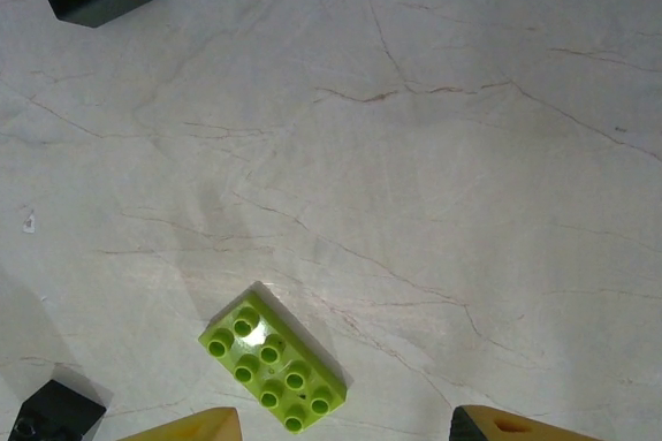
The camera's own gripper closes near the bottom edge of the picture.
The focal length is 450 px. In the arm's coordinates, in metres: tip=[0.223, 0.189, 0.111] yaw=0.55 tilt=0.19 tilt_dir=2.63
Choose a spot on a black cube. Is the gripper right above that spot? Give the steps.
Black cube: pixel (53, 420)
Spot straight below the gripper: (366, 276)
Error right in the picture: about -0.145 m
Error up in the picture: about -0.068 m
Picture right, in the arm's axes = (cos(yaw), sin(yaw)) = (cos(0.55), sin(0.55)) = (0.853, 0.523)
Picture up, in the arm's axes = (-sin(yaw), cos(yaw)) = (-0.523, 0.853)
Move = error right * picture right + error up * picture up = -0.145 * (0.853, 0.523) + (-0.068) * (-0.523, 0.853) = (-0.088, -0.134) m
Goal = tip + move = (0.223, 0.189) + (-0.088, -0.134) = (0.135, 0.055) m
Distance to move = sqrt((-0.088)^2 + (-0.134)^2) = 0.160 m
Lined up (within 0.02 m)? 0.160 >= 0.02, so no
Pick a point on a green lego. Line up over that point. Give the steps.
Green lego: pixel (256, 346)
Spot straight below the gripper: (366, 276)
Error right in the picture: about -0.047 m
Error up in the picture: about -0.031 m
Picture right, in the arm's axes = (cos(yaw), sin(yaw)) = (cos(0.55), sin(0.55)) = (0.853, 0.523)
Picture up, in the arm's axes = (-sin(yaw), cos(yaw)) = (-0.523, 0.853)
Move = error right * picture right + error up * picture up = -0.047 * (0.853, 0.523) + (-0.031) * (-0.523, 0.853) = (-0.024, -0.051) m
Goal = tip + move = (0.223, 0.189) + (-0.024, -0.051) = (0.199, 0.138) m
Distance to move = sqrt((-0.024)^2 + (-0.051)^2) = 0.056 m
Lined up before moving (within 0.02 m)? 0.056 >= 0.02, so no
